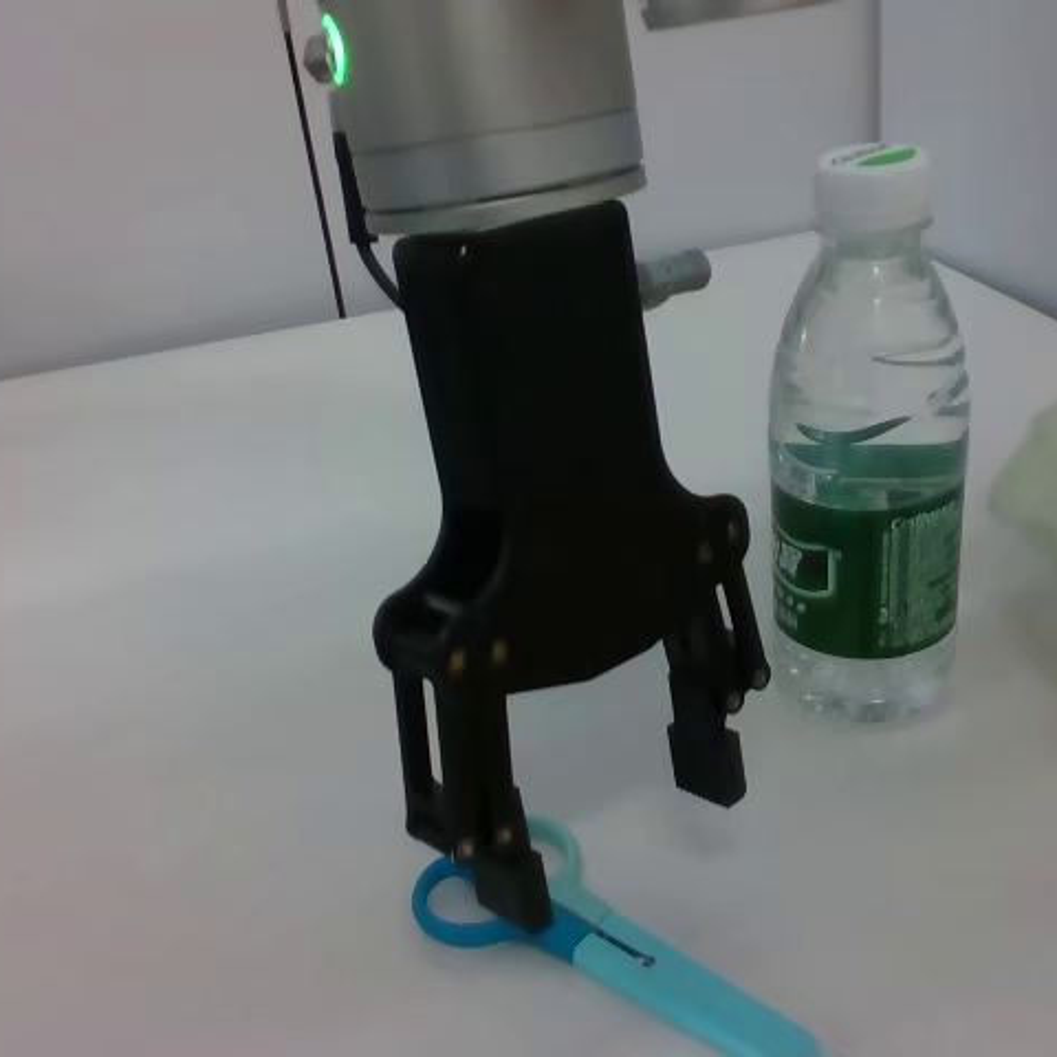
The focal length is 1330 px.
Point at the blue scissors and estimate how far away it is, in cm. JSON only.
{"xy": [591, 936], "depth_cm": 35.4}
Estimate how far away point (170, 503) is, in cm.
62.8
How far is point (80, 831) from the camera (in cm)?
42.2
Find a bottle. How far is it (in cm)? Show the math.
Location: (868, 397)
Edges: (868, 146), (868, 721)
Size in the image = 721 - 146 = 575 px
True size ≈ 17.9 cm
Distance = focal length · true size / size in the image = 1330 · 17.9 / 575 = 41.4 cm
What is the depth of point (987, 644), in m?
0.47
